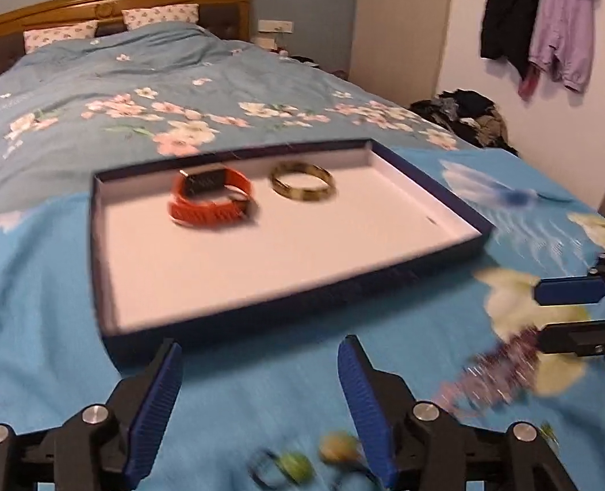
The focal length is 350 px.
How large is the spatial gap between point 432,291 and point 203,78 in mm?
1132

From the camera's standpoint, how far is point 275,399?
0.544 feet

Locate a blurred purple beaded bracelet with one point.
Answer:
(489,373)

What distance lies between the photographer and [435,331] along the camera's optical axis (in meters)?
0.216

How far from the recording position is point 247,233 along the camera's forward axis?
269 mm

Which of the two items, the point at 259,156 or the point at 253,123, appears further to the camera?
the point at 253,123

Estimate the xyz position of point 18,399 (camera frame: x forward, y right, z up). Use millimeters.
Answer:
(128, -147, -82)

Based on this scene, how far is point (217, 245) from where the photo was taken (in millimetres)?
253

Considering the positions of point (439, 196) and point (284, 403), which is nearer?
point (284, 403)

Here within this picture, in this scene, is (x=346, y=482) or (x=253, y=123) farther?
(x=253, y=123)

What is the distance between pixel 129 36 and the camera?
4.866 ft

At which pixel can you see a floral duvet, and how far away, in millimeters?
(141,114), 602 millimeters

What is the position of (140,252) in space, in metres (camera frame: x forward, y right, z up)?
(0.237, -0.116, -0.004)

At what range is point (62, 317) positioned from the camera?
177 mm

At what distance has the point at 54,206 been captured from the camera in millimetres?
263

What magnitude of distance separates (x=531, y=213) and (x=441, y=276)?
0.231m

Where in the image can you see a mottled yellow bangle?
(303,180)

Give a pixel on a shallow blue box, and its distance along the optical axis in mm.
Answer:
(296,298), 190 mm

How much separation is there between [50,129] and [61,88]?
1.293 ft

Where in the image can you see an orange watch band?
[211, 202]

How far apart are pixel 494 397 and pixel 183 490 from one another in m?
0.176

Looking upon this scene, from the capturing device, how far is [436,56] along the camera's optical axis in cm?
182.0
